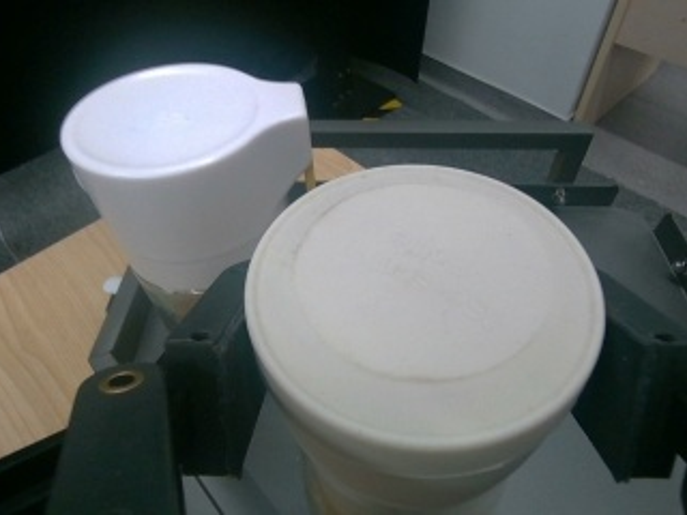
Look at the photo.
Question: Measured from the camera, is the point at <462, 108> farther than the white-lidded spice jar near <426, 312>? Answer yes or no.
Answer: Yes.

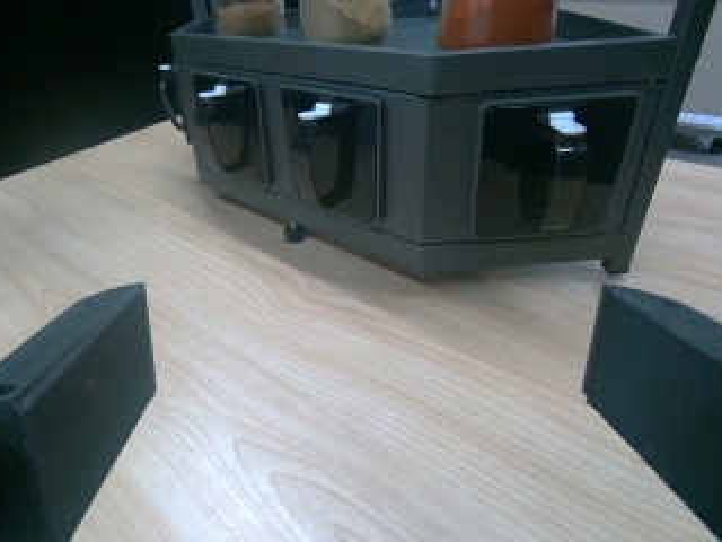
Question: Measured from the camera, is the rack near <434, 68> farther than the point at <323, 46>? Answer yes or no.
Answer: No.

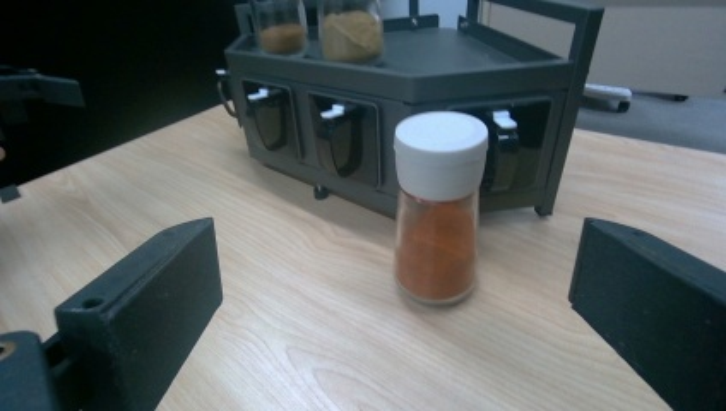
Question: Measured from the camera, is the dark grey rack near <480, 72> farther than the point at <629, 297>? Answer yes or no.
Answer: Yes.

